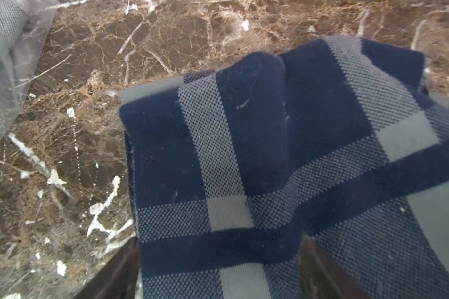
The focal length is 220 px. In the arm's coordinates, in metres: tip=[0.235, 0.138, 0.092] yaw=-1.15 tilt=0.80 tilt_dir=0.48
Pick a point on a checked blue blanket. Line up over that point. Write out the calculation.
Checked blue blanket: at (305, 141)
Where the gripper would land: (224, 235)
Error right in the image ≈ 0.060 m
Error up in the image ≈ 0.061 m
Image right, in the arm's axes = (cos(yaw), sin(yaw)) = (cos(-1.15), sin(-1.15)) = (0.408, -0.913)
Image up, in the arm's axes = (-sin(yaw), cos(yaw)) = (0.913, 0.408)
Move = error right × image right + error up × image up = 0.060 × (0.408, -0.913) + 0.061 × (0.913, 0.408) = (0.080, -0.030) m
Goal = tip + move = (0.235, 0.138) + (0.080, -0.030) = (0.315, 0.108) m
Distance to move = √(0.080² + (-0.030)²) = 0.085 m
Lined up to begin with (within 0.02 m)? 0.085 ≥ 0.02, so no
